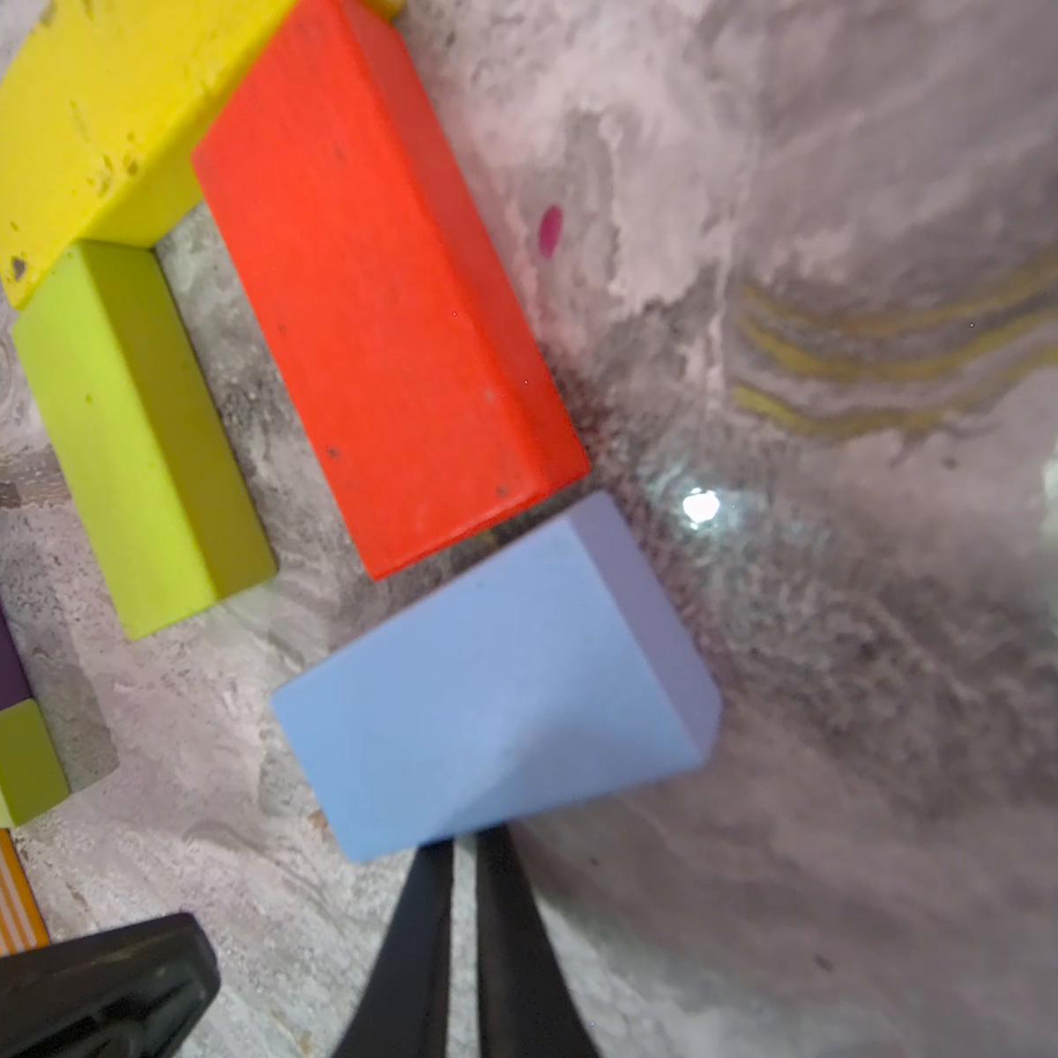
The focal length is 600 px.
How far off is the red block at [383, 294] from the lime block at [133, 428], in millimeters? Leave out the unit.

56

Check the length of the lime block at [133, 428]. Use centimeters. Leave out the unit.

6.0

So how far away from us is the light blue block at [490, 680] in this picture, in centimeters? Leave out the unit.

7.2

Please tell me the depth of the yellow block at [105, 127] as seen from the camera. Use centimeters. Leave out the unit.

8.8

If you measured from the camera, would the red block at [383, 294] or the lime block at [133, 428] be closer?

red block

